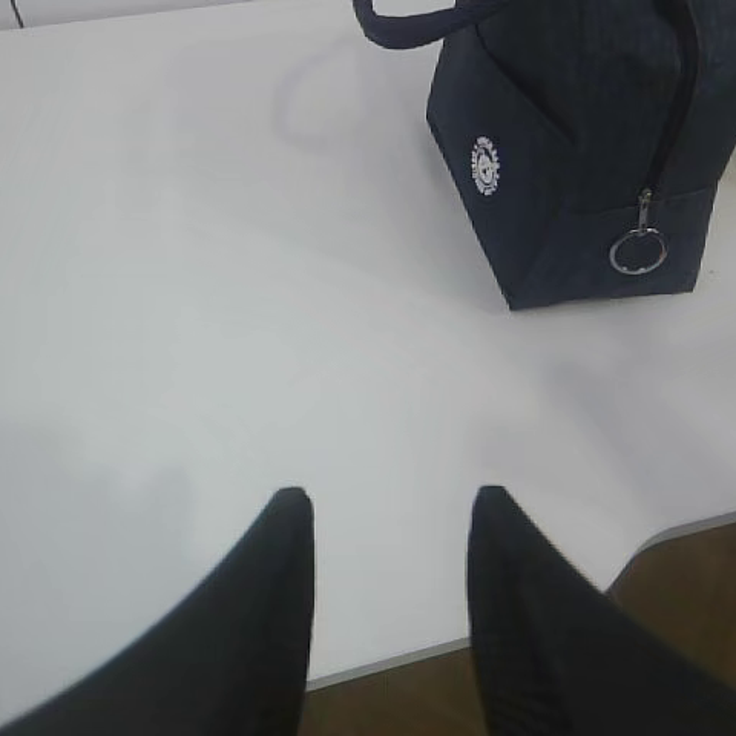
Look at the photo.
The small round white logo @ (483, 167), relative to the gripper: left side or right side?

Right, as far as I can tell.

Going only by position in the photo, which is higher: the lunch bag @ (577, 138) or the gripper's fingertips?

The lunch bag @ (577, 138) is higher in the photo.

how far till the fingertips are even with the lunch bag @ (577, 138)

About 25.7 centimeters along the axis.

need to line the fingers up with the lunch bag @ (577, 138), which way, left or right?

For the lunch bag @ (577, 138), it's right.

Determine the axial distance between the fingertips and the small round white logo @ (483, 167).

32.0 centimeters forward.

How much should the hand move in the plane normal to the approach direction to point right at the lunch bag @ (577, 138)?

It's 8.7 centimeters right and 3.9 centimeters up in the gripper's frame.

